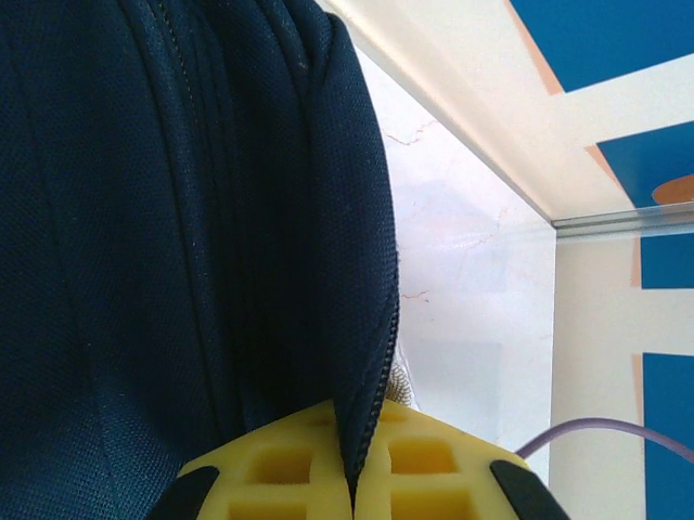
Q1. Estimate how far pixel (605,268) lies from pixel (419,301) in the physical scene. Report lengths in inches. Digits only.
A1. 20.4

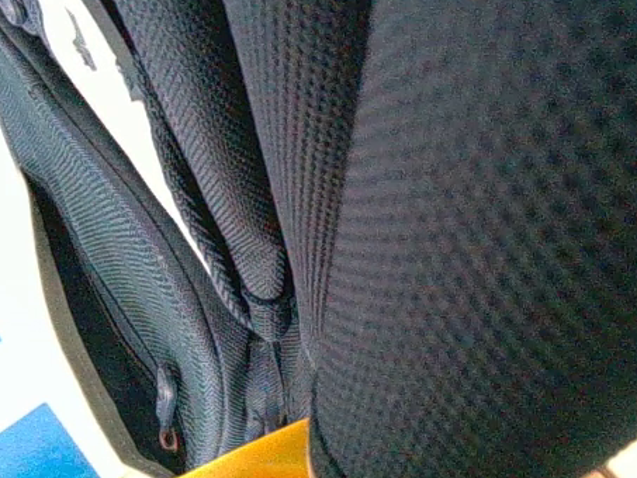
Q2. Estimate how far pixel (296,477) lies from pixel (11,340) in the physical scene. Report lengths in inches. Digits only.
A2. 25.3

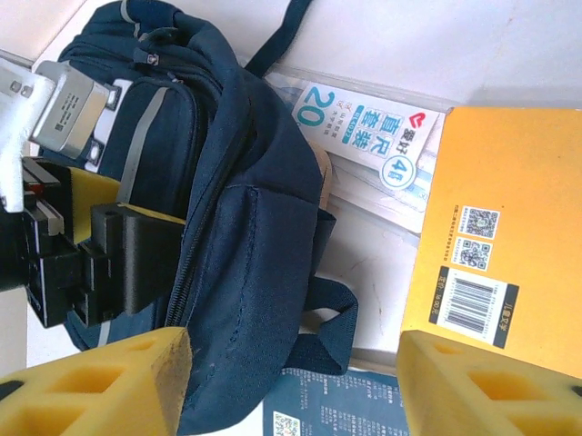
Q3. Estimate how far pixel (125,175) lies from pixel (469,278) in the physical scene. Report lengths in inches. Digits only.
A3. 9.2

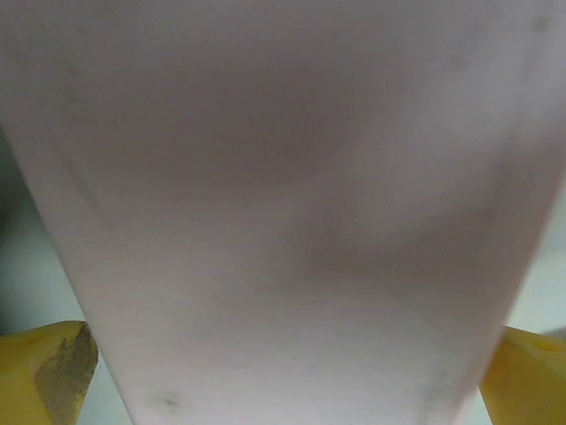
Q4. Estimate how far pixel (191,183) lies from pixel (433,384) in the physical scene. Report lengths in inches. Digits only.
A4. 2.7

